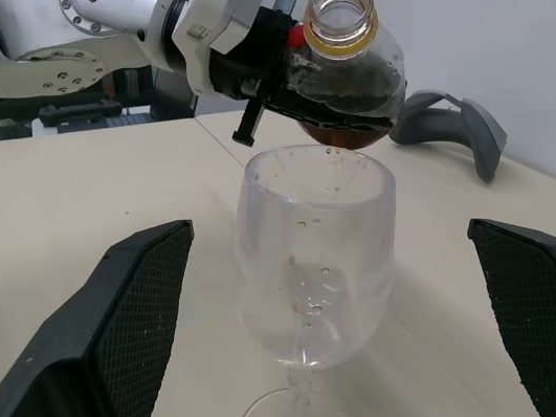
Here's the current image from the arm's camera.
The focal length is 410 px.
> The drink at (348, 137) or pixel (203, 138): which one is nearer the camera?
drink at (348, 137)
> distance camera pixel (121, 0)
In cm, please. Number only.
23.1
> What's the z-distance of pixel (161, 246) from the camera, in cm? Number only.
8.2
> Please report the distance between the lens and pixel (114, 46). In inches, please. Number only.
9.9
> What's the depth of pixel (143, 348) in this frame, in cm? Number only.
7.2
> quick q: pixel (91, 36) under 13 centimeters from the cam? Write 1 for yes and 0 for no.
0
